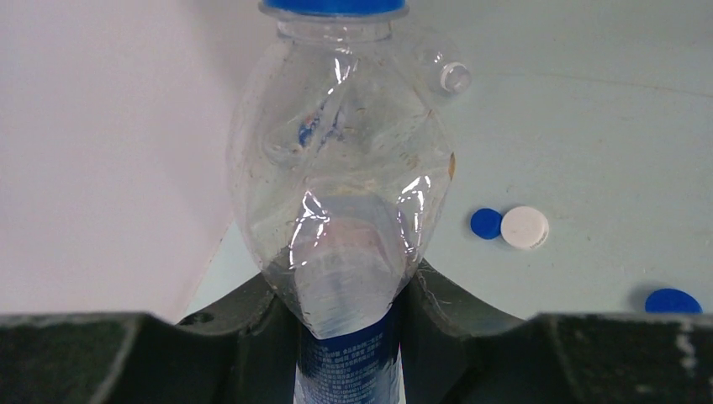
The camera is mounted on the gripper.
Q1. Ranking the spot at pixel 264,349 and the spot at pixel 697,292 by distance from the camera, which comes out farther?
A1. The spot at pixel 697,292

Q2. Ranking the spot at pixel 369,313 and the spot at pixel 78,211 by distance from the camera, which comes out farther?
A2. The spot at pixel 78,211

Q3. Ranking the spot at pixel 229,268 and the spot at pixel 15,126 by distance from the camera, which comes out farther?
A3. The spot at pixel 229,268

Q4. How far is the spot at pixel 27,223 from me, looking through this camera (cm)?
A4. 54.5 cm

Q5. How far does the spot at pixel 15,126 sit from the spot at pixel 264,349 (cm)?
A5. 63.3 cm

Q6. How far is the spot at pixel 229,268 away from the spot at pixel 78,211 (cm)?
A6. 25.5 cm

